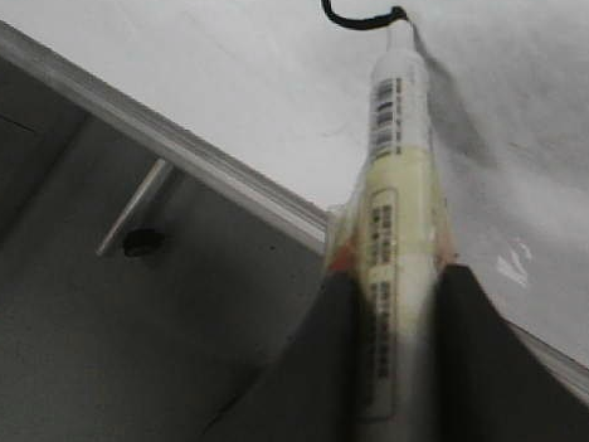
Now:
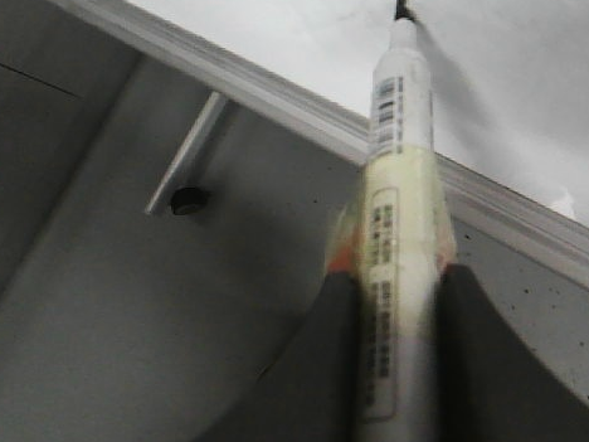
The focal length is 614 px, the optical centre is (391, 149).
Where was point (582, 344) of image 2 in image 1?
hidden
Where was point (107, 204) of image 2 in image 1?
[56, 243]
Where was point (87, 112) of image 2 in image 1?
[43, 147]
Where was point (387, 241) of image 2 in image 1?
moved
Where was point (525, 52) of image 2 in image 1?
[484, 184]
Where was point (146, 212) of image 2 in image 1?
[98, 252]
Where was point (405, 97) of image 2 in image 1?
moved
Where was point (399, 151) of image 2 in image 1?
moved
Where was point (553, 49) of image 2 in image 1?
[508, 186]
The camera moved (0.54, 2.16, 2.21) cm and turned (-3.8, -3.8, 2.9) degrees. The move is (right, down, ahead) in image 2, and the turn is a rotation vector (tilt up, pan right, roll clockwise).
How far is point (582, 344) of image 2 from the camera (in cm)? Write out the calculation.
Match in image 1: hidden, so can't triangulate
Depth by eye ~ 93.7 cm
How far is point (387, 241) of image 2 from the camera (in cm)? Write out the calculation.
Match in image 1: it moved, so can't triangulate
Depth by eye ~ 11.2 cm
